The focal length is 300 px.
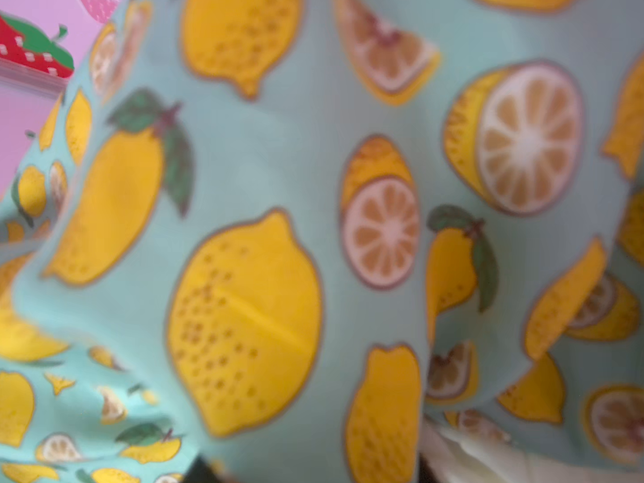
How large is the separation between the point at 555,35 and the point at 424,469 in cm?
7.9

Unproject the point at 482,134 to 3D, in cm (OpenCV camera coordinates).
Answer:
(3.3, -2.1, 6.4)

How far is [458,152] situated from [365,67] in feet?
0.089

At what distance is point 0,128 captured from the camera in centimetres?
56.1

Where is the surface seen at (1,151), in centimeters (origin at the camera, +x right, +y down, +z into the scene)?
(-64.7, -16.9, 56.2)

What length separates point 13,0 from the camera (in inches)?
17.32

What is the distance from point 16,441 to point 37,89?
0.793m

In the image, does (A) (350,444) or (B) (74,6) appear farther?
(B) (74,6)

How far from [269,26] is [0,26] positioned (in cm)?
76.0

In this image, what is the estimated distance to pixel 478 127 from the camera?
64 millimetres

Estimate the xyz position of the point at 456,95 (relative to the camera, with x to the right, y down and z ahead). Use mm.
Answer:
(27, -28, 62)

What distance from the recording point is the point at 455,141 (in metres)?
0.065

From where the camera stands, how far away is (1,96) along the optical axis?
1.838 feet

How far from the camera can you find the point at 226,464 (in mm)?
50

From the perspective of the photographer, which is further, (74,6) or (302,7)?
(74,6)

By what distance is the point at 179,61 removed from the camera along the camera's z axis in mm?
51

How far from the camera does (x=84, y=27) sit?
50.2 centimetres

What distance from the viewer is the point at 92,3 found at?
465 mm

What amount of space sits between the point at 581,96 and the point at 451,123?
2.4 centimetres

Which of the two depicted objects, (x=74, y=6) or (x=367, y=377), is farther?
(x=74, y=6)

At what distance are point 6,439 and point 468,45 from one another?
0.181 m
